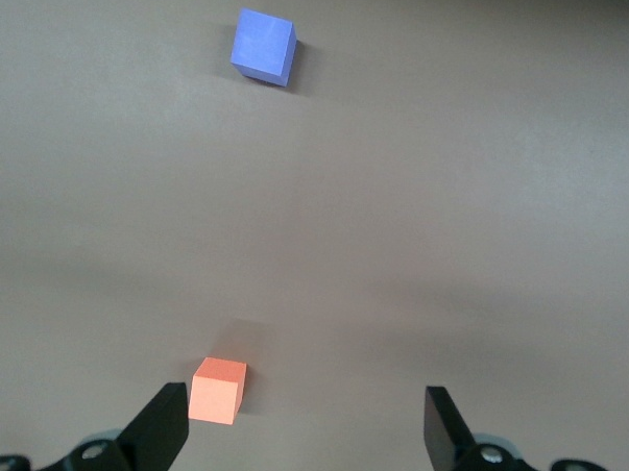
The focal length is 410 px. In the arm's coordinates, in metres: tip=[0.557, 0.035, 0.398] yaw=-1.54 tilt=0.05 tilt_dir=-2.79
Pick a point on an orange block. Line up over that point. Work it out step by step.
Orange block: at (216, 391)
Where the gripper would land: (321, 243)
Offset right in the image ≈ -0.142 m
Offset up in the image ≈ -0.190 m
Image right, in the arm's axes = (cos(yaw), sin(yaw)) = (cos(-1.54), sin(-1.54)) = (0.031, -1.000)
Image up, in the arm's axes = (-sin(yaw), cos(yaw)) = (1.000, 0.031)
Move = offset right · image right + offset up · image up = -0.142 · (0.031, -1.000) + (-0.190) · (1.000, 0.031) = (-0.194, 0.136) m
Goal = tip + move = (0.557, 0.035) + (-0.194, 0.136) = (0.363, 0.171) m
Distance to move = √((-0.194)² + 0.136²) = 0.237 m
Lined up to begin with (within 0.02 m)? 0.237 ≥ 0.02, so no
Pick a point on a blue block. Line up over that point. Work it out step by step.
Blue block: at (265, 41)
Where the gripper would land: (321, 243)
Offset right in the image ≈ -0.059 m
Offset up in the image ≈ 0.243 m
Image right, in the arm's axes = (cos(yaw), sin(yaw)) = (cos(-1.54), sin(-1.54)) = (0.031, -1.000)
Image up, in the arm's axes = (-sin(yaw), cos(yaw)) = (1.000, 0.031)
Move = offset right · image right + offset up · image up = -0.059 · (0.031, -1.000) + 0.243 · (1.000, 0.031) = (0.241, 0.067) m
Goal = tip + move = (0.557, 0.035) + (0.241, 0.067) = (0.798, 0.102) m
Distance to move = √(0.241² + 0.067²) = 0.250 m
Lined up to begin with (within 0.02 m)? 0.250 ≥ 0.02, so no
